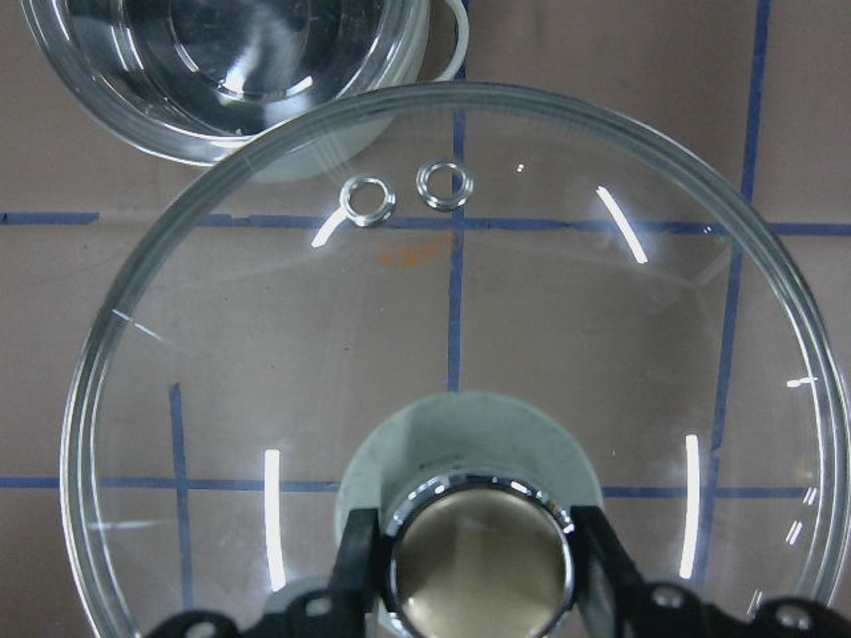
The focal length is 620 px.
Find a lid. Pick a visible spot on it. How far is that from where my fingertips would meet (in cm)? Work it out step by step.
Where the fingertips would meet: at (473, 541), depth ≈ 16.0 cm
Lid: at (595, 282), depth ≈ 51.6 cm
Forward = object depth - fingertip depth = 51.6 - 16.0 = 35.6 cm
Right of the fingertips ≈ 12.7 cm
Down from the fingertips ≈ -8.8 cm
Total distance = sqrt(forward^2 + right^2 + down^2) = sqrt(35.6^2 + 12.7^2 + (-8.8)^2) = 38.8 cm
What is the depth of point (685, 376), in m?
0.536
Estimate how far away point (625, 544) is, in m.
0.562
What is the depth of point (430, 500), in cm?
13.5
